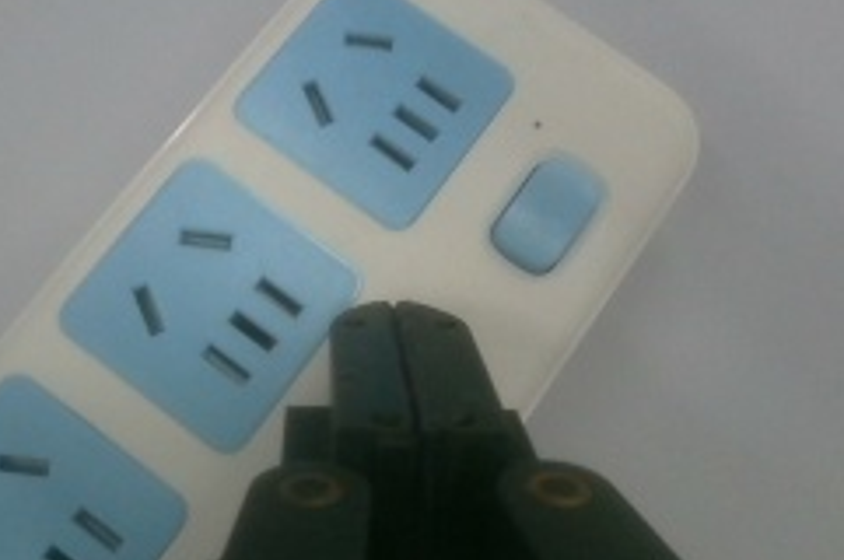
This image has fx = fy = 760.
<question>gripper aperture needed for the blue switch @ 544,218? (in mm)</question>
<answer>11 millimeters wide.</answer>
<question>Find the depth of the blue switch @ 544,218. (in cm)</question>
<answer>Estimated at 11.1 centimeters.</answer>
